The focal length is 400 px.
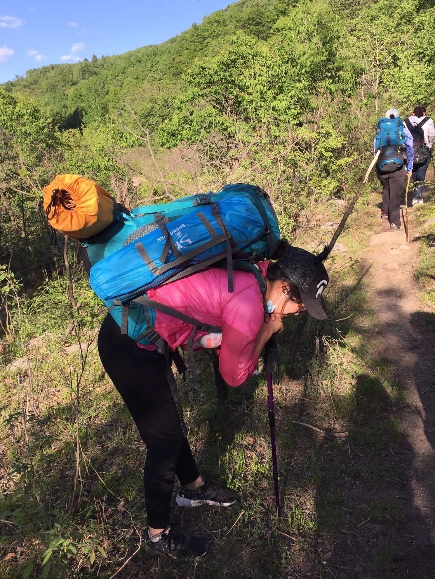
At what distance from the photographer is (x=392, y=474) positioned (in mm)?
2849

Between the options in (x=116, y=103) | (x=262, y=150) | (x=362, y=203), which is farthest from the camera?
(x=116, y=103)

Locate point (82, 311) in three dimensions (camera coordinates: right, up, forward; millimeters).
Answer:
(-1913, -312, 5669)

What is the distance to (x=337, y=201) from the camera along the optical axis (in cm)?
976

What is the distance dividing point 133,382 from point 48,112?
3514cm

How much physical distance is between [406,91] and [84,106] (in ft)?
257

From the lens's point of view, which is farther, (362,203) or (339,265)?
(362,203)

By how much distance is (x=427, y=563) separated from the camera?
7.45 ft

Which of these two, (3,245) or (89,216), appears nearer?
(89,216)

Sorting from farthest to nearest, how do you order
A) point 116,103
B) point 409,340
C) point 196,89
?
point 116,103 > point 196,89 > point 409,340

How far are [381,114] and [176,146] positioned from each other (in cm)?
603

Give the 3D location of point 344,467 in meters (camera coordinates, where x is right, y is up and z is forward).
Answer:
(0.95, -1.32, 2.94)

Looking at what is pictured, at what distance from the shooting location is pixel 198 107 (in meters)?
12.6

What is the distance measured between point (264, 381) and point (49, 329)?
3863mm

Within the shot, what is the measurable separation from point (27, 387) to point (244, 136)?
6.29 m

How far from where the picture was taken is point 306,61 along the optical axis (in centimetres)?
974

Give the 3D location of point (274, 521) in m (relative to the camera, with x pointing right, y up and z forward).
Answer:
(0.37, -1.51, 2.60)

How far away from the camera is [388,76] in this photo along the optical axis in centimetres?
1341

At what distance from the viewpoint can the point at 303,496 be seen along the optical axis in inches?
107

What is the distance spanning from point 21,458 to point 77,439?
1.00 m

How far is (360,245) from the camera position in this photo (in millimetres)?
7096

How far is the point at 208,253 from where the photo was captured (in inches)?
70.8

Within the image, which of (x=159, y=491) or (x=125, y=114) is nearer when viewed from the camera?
(x=159, y=491)
